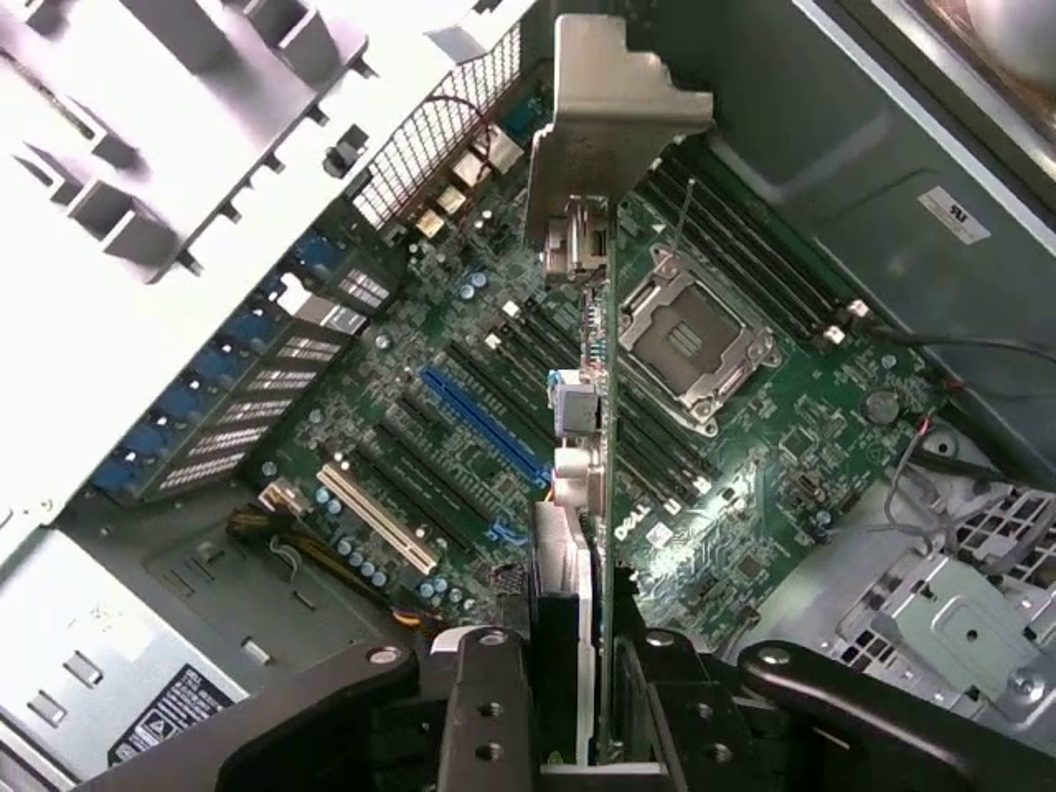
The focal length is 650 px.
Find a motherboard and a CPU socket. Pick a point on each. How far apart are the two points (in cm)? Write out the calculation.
Motherboard: at (756, 424), depth ≈ 38.5 cm
CPU socket: at (683, 334), depth ≈ 38.1 cm
Gap in the image plane ≈ 6.9 cm
Depth gap = 38.5 - 38.1 = 0.4 cm
Total distance = sqrt(gap in the image plane^2 + depth gap^2) = sqrt(6.9^2 + 0.4^2) = 6.9 cm
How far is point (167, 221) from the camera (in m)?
0.392
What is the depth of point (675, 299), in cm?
38.0
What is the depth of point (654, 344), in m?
0.380
